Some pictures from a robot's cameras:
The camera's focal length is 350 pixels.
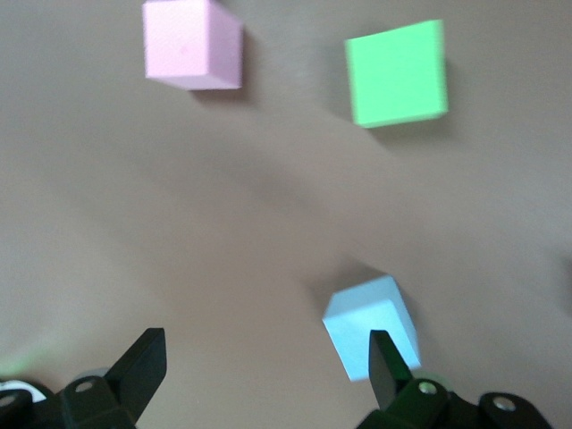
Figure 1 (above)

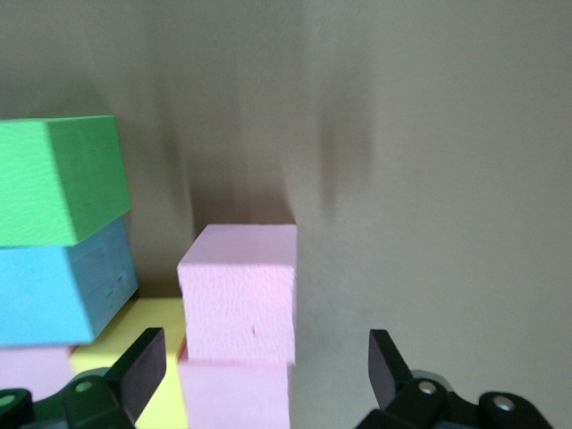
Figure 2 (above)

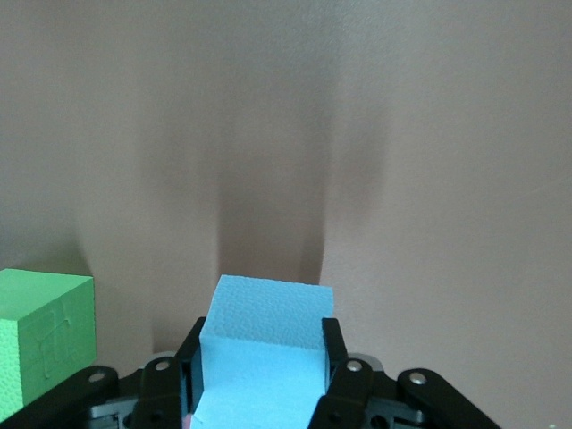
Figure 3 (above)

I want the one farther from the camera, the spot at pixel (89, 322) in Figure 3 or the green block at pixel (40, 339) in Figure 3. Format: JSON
{"answer": "spot at pixel (89, 322) in Figure 3"}

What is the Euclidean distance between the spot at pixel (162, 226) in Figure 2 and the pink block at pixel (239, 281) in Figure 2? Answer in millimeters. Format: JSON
{"answer_mm": 93}

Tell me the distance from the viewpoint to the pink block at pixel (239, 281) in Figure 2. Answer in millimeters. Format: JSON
{"answer_mm": 168}

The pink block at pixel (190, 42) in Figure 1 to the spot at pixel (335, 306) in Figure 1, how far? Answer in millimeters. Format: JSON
{"answer_mm": 260}

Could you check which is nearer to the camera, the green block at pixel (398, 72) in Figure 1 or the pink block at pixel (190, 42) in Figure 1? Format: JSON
{"answer": "green block"}

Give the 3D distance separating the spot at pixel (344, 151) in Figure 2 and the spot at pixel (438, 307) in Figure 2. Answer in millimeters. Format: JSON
{"answer_mm": 133}

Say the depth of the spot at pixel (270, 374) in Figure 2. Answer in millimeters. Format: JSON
{"answer_mm": 185}

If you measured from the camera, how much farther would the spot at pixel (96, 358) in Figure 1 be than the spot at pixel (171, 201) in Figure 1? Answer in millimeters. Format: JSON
{"answer_mm": 82}

